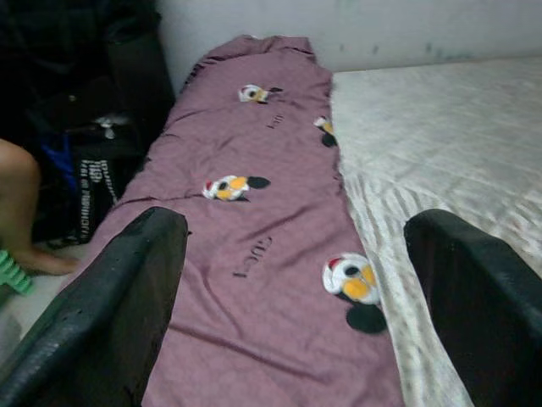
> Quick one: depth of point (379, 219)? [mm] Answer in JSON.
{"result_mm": 633}
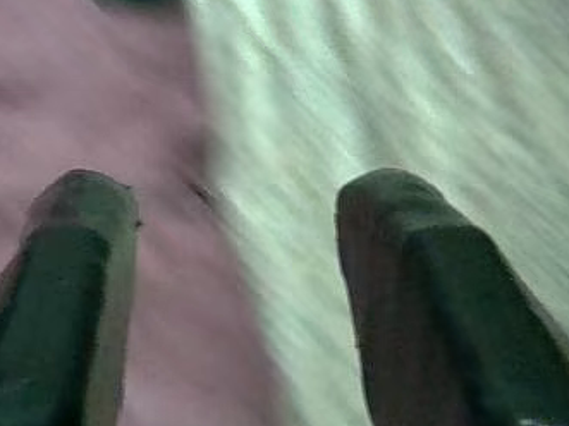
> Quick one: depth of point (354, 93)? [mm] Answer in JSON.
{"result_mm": 346}
